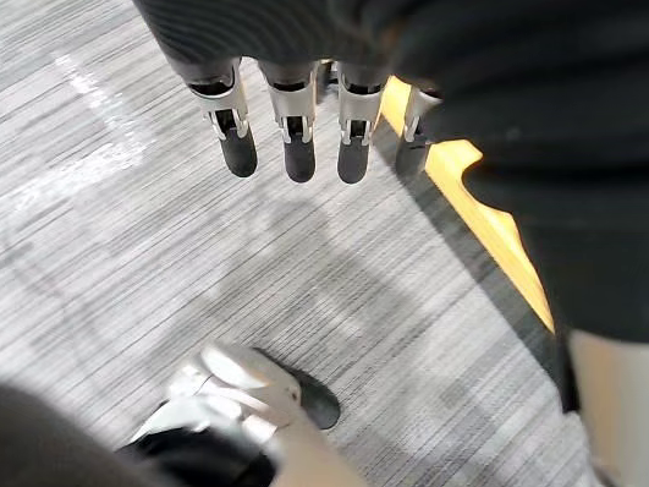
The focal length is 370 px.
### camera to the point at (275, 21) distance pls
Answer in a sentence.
The point at (275, 21) sits 7.2 cm from the camera.

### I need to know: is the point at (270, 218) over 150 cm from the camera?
No

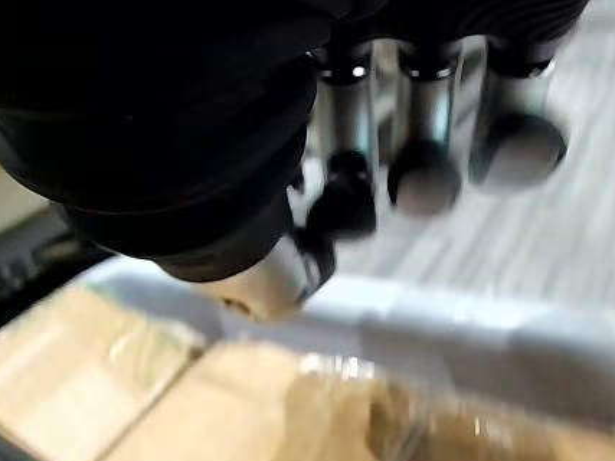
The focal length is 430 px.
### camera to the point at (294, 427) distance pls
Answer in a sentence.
The point at (294, 427) sits 11.2 cm from the camera.

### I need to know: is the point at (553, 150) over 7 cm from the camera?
Yes

